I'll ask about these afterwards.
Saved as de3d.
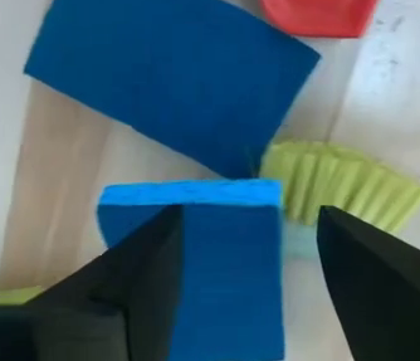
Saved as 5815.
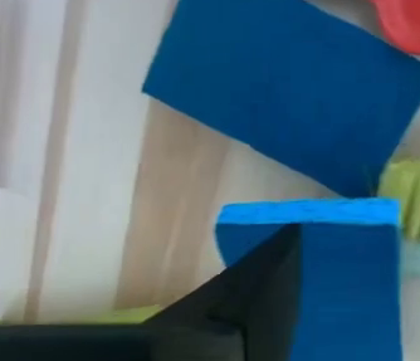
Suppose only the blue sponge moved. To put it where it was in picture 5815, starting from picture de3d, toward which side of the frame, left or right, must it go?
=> right
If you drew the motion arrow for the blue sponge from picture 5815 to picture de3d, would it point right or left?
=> left
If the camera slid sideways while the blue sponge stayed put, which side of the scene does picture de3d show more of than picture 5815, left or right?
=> right
